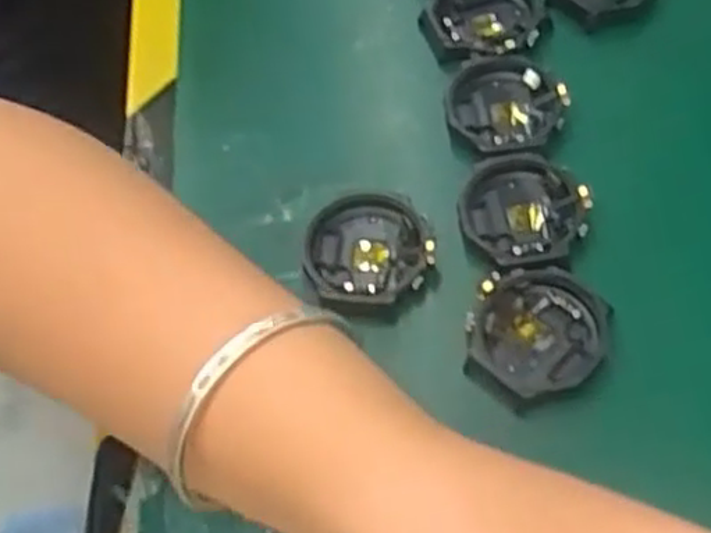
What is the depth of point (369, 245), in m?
0.337
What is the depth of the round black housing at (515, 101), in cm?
37.4
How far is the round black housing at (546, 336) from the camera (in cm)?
33.2
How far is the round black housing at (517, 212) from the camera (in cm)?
34.9
